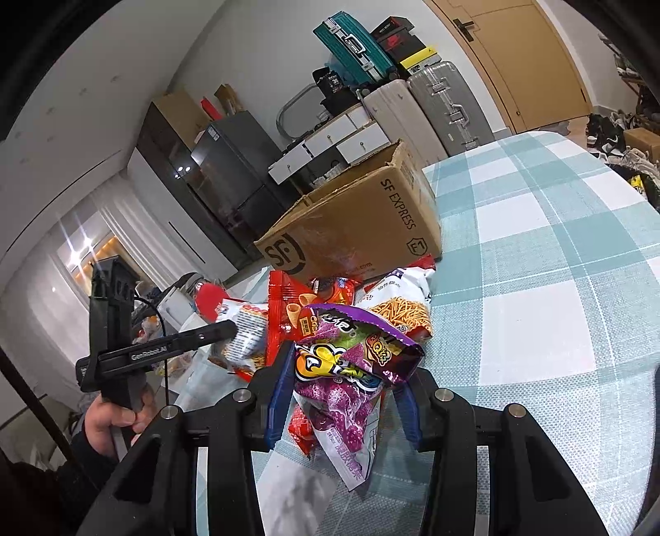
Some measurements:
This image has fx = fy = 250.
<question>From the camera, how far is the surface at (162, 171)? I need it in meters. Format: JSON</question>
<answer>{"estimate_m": 2.242}</answer>
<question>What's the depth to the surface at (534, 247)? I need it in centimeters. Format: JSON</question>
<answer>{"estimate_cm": 16.8}</answer>
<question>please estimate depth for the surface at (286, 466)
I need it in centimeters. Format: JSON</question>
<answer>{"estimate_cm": 15.7}</answer>
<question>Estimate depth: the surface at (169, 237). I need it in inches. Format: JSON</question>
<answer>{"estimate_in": 117.7}</answer>
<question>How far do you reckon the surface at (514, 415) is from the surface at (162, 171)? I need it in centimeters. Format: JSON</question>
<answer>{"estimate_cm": 340.0}</answer>
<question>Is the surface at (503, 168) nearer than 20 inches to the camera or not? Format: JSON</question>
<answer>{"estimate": true}</answer>
